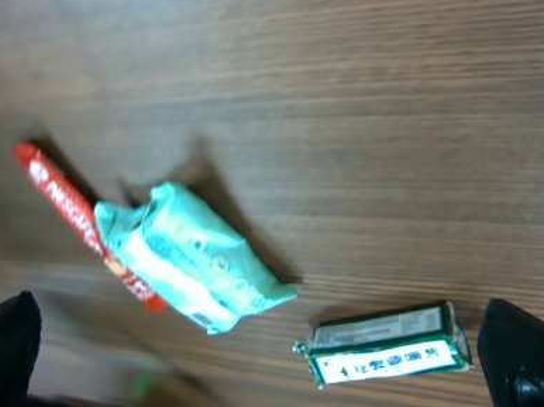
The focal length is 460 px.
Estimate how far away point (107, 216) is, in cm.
29.0
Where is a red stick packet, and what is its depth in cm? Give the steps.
Pixel: (78, 223)
Endpoints: (18, 143), (161, 308)
Size in pixels = sqrt((161 - 18)**2 + (308 - 143)**2) = 218 px
Physical size ~ 15.3 cm
Distance = focal length * physical size / size in pixels = 460 * 15.3 / 218 = 32.3 cm
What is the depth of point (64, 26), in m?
0.248
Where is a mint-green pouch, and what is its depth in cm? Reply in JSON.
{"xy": [186, 255], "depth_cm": 26.9}
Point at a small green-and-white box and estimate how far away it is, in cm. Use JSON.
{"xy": [388, 342], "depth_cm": 27.1}
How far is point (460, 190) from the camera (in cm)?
23.7
